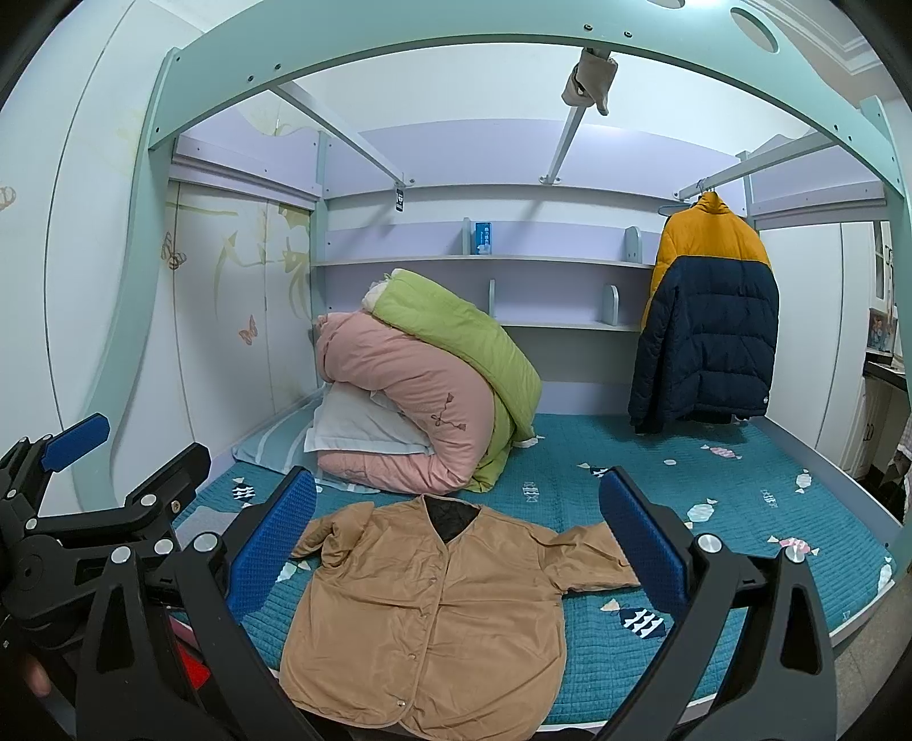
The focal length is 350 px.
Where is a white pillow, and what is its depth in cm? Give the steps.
Location: (349, 420)
Edges: (368, 451), (370, 395)
Apparent size = √((370 − 368)² + (451 − 395)²) = 56 px
Actual size ≈ 15.6 cm
Distance from the camera = focal length × actual size / apparent size = 350 × 15.6 / 56 = 97.5 cm
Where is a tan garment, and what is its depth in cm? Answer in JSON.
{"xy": [419, 631], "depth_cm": 46.5}
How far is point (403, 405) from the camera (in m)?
0.918
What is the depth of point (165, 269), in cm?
65.0
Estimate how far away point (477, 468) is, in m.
0.934
